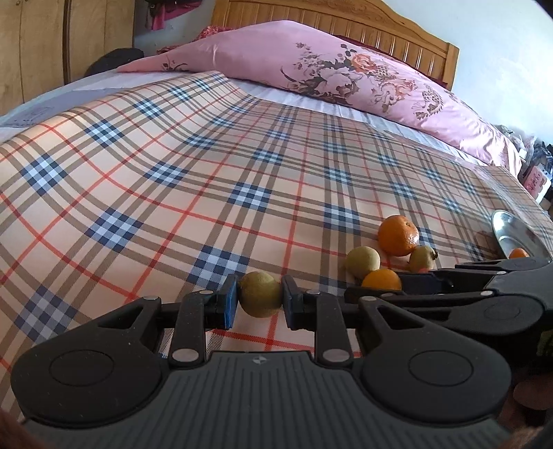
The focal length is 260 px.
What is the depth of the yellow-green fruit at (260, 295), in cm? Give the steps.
True size ≈ 2.5 cm
Edge pixels: (260, 271), (260, 317)
Size in pixels = 317 - 271 = 46 px
Distance = focal length × true size / size in pixels = 260 × 2.5 / 46 = 14.1 cm
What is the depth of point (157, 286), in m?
0.168
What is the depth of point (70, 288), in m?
0.141
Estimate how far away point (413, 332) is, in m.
0.062
